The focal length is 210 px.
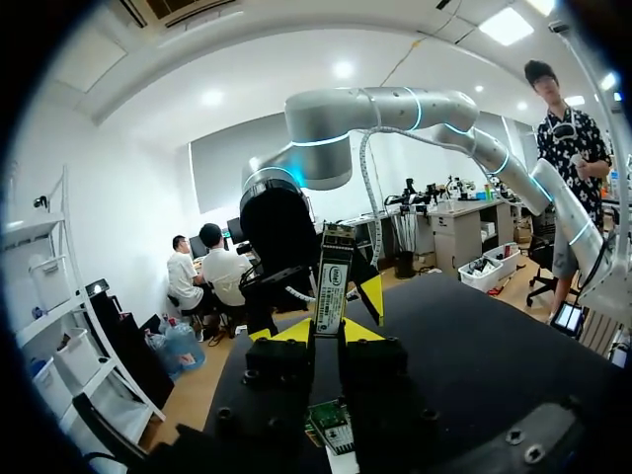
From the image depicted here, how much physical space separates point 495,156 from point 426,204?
1684mm

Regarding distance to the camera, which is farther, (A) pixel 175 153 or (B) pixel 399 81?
(A) pixel 175 153

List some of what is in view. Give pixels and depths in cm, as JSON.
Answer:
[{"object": "optical module", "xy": [330, 282], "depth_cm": 10.6}]

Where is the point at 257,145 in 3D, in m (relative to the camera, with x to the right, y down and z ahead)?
(-0.985, -1.383, 2.654)

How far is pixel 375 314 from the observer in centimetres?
16.2

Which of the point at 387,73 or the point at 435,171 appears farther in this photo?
the point at 435,171

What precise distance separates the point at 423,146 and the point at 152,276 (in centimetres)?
416.8

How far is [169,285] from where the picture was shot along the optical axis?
1.751 m

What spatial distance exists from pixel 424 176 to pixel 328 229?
3.325 meters

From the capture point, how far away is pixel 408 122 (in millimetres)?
325

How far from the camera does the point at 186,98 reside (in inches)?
58.21

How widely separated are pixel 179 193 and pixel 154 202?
0.671 m

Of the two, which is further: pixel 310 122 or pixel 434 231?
pixel 434 231

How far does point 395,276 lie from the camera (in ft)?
8.114

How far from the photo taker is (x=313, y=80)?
6.446 feet

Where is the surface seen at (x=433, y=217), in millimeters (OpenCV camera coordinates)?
(1074, -240, 1880)

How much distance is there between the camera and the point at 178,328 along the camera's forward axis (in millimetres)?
1352

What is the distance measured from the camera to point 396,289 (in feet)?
2.000
